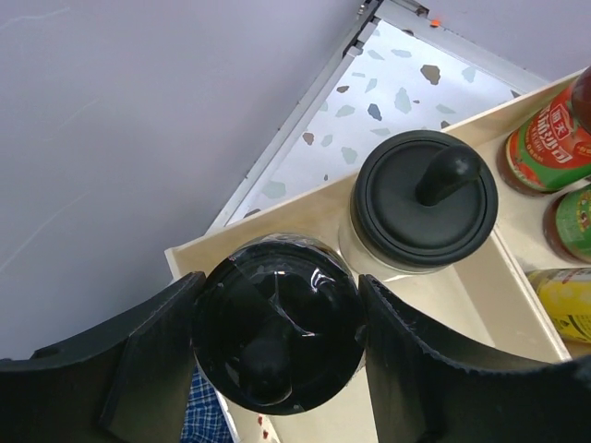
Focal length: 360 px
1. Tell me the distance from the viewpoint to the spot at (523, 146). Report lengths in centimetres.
23.5 cm.
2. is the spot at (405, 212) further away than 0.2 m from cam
No.
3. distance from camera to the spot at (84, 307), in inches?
8.3 in.
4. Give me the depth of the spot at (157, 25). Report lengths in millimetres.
145 mm.
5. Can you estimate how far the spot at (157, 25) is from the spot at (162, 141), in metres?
0.061 m.
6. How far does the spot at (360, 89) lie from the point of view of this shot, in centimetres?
29.3 cm.
